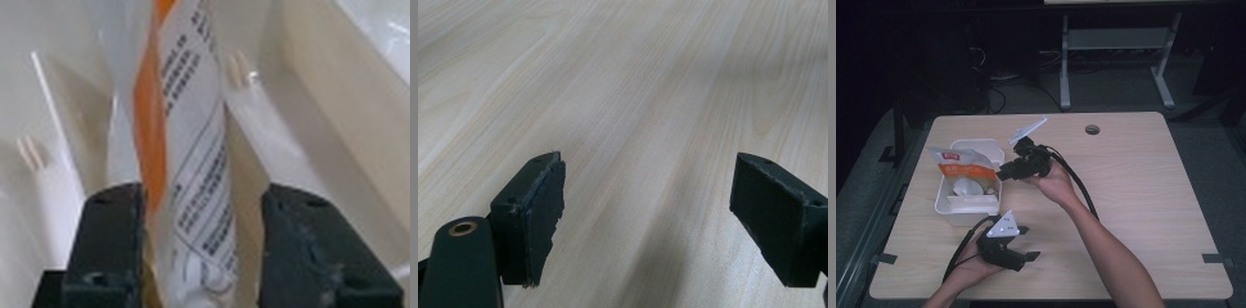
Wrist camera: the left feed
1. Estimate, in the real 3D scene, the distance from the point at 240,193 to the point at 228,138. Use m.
Straight line: 0.021 meters.
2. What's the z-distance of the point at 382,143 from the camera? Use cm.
Maybe 23.3 centimeters.
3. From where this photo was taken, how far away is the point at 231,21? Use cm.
Roughly 27.4 centimeters.
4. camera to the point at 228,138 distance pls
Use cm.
Somewhere near 22.1 centimeters.
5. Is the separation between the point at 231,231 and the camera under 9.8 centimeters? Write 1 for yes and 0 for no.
0
